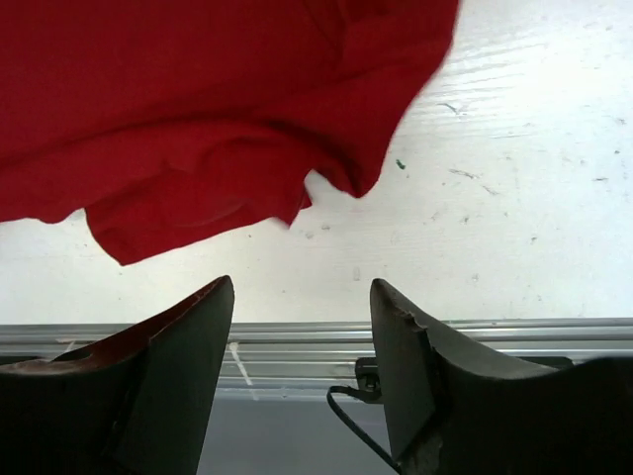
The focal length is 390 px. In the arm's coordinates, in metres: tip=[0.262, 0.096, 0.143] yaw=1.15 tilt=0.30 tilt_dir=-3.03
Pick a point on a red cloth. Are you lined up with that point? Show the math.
Red cloth: at (176, 119)
Spot straight below the gripper: (337, 158)
Error right in the image ~ -0.103 m
Error up in the image ~ 0.021 m
Image right, in the arm's axes = (cos(yaw), sin(yaw)) = (cos(1.15), sin(1.15)) = (0.408, 0.913)
Image up, in the arm's axes = (-sin(yaw), cos(yaw)) = (-0.913, 0.408)
Move = error right * image right + error up * image up = -0.103 * (0.408, 0.913) + 0.021 * (-0.913, 0.408) = (-0.061, -0.085) m
Goal = tip + move = (0.262, 0.096) + (-0.061, -0.085) = (0.201, 0.011) m
Distance to move = sqrt((-0.061)**2 + (-0.085)**2) = 0.105 m
Lined up (within 0.02 m)? 0.105 >= 0.02, so no
